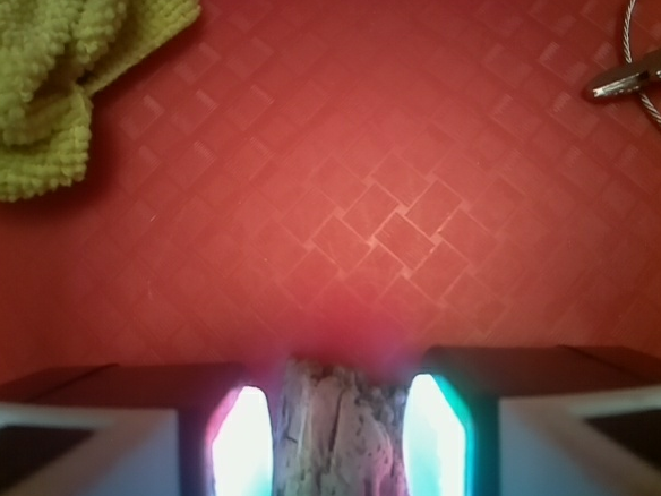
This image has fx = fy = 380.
depth from camera for the point at x=19, y=323 The distance between the camera and the point at x=19, y=323 comes out to 8.3cm.
Where along the depth axis is the point at x=65, y=239, counting from the camera? Measured from the camera, the point at x=65, y=239 is 8.4cm away.
Estimate the camera's range to the point at x=163, y=131. In this image, the depth of the point at x=163, y=131 is roughly 8.3cm.
